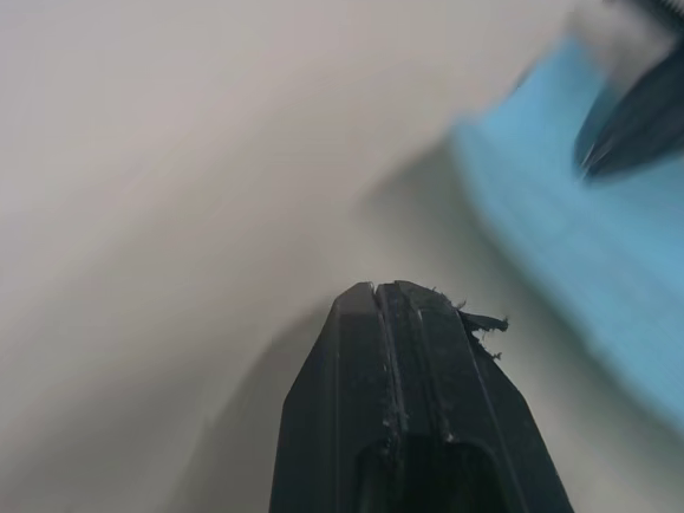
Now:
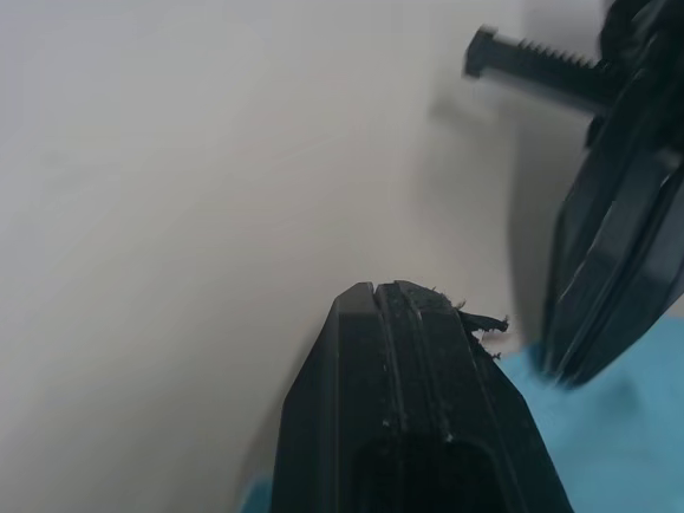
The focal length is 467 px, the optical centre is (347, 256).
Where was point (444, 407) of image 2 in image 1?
on the gripper
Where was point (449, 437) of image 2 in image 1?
on the gripper
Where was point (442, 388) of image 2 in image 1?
on the gripper
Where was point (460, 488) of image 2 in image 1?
on the gripper
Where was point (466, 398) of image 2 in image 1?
on the gripper
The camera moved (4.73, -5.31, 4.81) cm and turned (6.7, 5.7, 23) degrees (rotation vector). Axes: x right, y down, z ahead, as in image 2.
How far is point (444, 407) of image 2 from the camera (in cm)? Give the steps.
Same point in image 1: it moves with the camera, so can't triangulate
Estimated depth ~ 5.9 cm
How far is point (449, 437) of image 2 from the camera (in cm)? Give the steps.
Same point in image 1: it moves with the camera, so can't triangulate
Estimated depth ~ 5.6 cm
